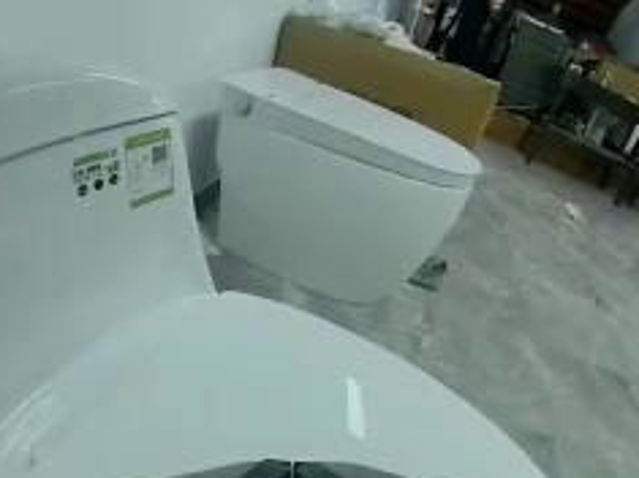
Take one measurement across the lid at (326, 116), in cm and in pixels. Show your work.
Real span ≈ 66.2 cm
Opposite edges: (227, 80), (476, 172)
Span in pixels = √((476 - 227)² + (172 - 80)²) = 265 px
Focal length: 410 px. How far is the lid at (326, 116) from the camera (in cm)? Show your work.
Depth = focal length × real span / span in pixels = 410 × 66.2 / 265 = 102.4 cm
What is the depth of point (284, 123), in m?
0.963
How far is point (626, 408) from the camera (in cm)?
105.7
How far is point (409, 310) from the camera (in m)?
1.220
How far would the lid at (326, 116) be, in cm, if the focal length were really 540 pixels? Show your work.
Depth = focal length × real span / span in pixels = 540 × 66.2 / 265 = 134.9 cm
